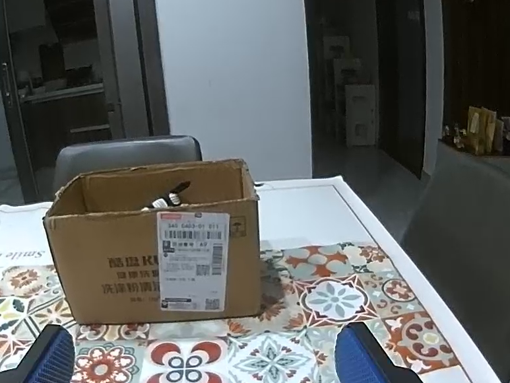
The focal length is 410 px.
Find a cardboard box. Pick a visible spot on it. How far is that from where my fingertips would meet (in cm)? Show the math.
Where the fingertips would meet: pixel (206, 329), depth ≈ 12.9 cm
Cardboard box: pixel (107, 246), depth ≈ 43.1 cm
Ahead = object depth − fingertip depth = 43.1 − 12.9 = 30.2 cm
Right of the fingertips ≈ -10.4 cm
Down from the fingertips ≈ -0.5 cm
Straight-line distance = √(ahead² + right² + down²) = √(30.2² + (-10.4)² + (-0.5)²) = 31.9 cm
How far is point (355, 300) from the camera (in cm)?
47.5
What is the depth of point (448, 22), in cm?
202.1
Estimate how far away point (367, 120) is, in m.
3.505
